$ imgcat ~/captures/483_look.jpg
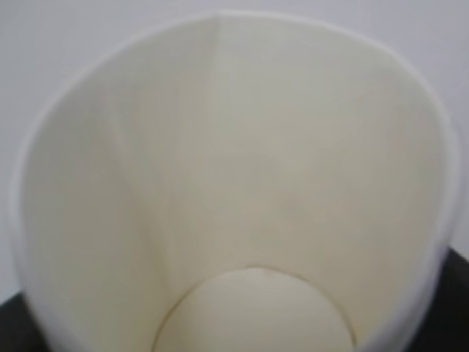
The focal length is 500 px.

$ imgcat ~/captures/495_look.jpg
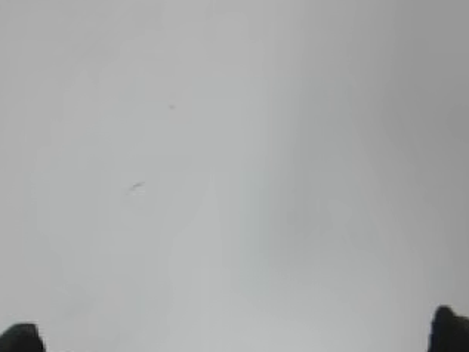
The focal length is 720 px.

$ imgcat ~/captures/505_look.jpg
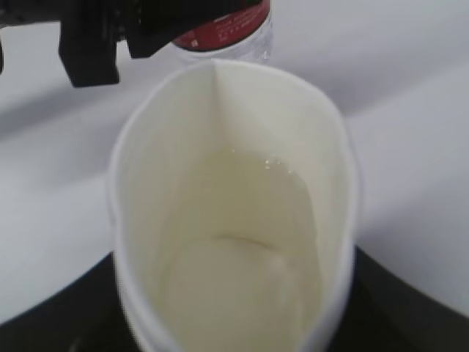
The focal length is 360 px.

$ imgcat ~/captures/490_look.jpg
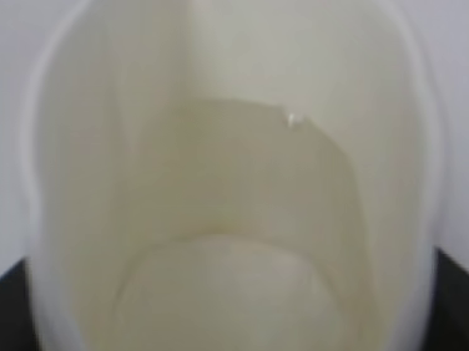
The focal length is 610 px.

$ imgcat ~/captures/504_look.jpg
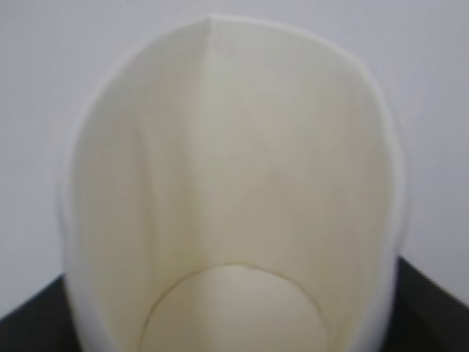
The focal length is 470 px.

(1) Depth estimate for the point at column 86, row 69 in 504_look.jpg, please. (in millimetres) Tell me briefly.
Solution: Somewhere near 251 mm.
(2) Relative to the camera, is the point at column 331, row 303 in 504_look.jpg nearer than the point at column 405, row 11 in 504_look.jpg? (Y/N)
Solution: Y
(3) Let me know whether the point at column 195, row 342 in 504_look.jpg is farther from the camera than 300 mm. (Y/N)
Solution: N
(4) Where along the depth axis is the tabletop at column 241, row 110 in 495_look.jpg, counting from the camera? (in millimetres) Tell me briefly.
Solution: Close to 393 mm.
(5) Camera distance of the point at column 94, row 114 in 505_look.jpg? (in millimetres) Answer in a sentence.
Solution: Its depth is about 381 mm.
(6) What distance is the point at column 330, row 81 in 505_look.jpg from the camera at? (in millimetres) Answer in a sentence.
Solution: The point at column 330, row 81 in 505_look.jpg sits about 339 mm away.
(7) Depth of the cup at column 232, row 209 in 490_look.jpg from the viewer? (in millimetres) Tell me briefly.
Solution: 175 mm from the camera.
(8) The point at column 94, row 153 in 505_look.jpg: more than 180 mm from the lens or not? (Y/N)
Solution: Y
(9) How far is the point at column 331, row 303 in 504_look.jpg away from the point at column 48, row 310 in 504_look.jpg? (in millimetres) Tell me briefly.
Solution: Just about 92 mm.
